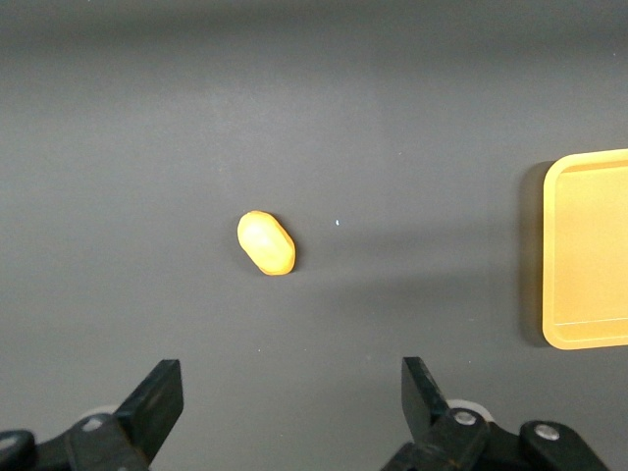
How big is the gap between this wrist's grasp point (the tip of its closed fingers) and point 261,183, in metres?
0.378

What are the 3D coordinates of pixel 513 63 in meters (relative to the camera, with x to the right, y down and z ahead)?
(0.248, -0.222, 0.475)

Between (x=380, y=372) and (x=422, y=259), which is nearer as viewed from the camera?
(x=422, y=259)

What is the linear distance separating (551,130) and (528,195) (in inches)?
3.46

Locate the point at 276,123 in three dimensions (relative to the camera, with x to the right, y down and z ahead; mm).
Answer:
(-53, -152, 494)

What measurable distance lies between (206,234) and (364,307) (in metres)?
0.244

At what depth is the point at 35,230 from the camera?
0.527 metres

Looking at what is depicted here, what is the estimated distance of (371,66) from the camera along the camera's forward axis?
0.479 m

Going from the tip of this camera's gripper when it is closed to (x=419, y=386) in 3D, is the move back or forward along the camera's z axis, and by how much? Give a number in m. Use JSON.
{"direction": "back", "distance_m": 0.038}

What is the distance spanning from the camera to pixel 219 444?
23.23 inches

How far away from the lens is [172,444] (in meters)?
0.592

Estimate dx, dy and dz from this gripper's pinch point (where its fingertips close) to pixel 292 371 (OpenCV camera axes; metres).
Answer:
(-0.025, 0.133, 0.399)

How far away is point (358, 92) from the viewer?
48.5 cm

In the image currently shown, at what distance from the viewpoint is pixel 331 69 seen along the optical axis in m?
0.480

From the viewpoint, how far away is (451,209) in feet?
1.680

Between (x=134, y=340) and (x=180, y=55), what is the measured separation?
40.3cm

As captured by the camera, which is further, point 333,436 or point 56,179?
point 333,436

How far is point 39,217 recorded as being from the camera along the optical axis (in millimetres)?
524

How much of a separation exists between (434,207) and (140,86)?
41.6cm

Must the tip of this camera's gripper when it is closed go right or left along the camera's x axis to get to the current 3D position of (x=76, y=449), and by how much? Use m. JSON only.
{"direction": "left", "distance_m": 0.050}

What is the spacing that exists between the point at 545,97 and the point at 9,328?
0.813 m

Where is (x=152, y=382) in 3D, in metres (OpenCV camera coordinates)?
(-0.057, 0.049, 0.130)

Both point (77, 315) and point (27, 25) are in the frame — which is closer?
point (27, 25)

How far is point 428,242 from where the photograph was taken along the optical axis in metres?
0.522

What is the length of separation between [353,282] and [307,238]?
8.9 cm
